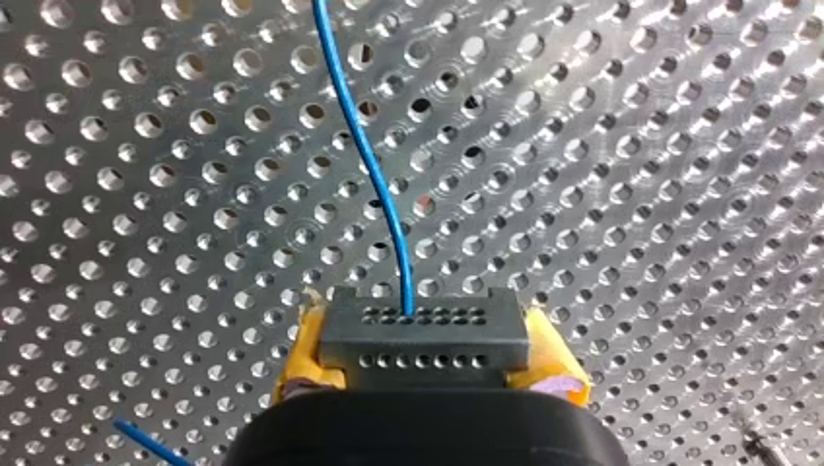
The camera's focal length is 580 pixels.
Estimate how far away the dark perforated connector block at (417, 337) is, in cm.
11.3
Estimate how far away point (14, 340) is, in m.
0.262
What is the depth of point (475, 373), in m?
0.116
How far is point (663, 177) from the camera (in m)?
0.237
